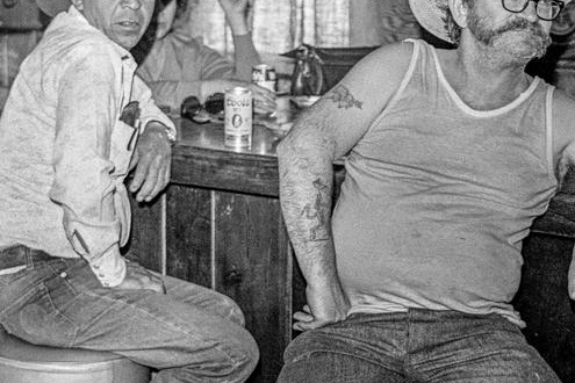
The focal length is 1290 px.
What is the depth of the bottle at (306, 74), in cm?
430.5
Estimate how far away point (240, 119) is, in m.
3.48
